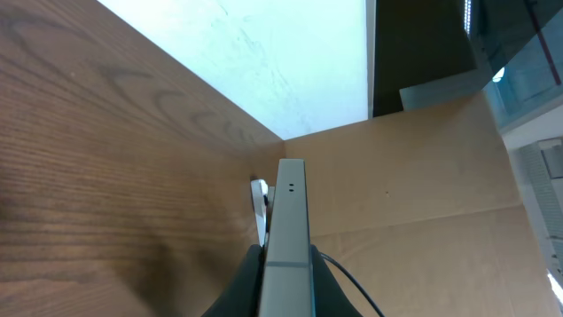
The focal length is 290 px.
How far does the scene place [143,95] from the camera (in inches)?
16.98

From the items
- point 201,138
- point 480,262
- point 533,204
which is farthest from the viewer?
point 533,204

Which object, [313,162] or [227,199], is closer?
[227,199]

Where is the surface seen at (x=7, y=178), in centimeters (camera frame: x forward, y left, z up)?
(24.4, 23.2, -1.7)

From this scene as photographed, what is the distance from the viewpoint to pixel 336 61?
0.64m

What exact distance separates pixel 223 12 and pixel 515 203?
3.412 ft

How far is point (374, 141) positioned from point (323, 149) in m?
0.20

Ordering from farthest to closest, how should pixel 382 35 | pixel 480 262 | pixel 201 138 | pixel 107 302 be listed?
pixel 480 262
pixel 382 35
pixel 201 138
pixel 107 302

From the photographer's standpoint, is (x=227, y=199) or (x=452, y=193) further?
(x=452, y=193)

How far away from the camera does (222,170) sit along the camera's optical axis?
2.070ft

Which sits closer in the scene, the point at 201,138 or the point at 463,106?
the point at 201,138

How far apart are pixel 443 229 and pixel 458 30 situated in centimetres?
63.1

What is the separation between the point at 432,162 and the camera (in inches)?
39.66

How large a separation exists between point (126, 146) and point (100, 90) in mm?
76

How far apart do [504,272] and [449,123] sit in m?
0.51

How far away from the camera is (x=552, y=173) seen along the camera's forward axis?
2600mm

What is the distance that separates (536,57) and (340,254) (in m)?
2.77

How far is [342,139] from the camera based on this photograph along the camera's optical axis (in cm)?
112.6

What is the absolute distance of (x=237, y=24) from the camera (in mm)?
473

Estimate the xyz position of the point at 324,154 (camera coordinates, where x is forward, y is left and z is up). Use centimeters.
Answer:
(114.0, -17.1, 1.4)

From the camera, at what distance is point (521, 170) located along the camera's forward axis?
2.84m

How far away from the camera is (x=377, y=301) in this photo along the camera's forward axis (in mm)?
1002

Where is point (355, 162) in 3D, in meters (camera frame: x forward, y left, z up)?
(1.094, -0.283, -0.017)
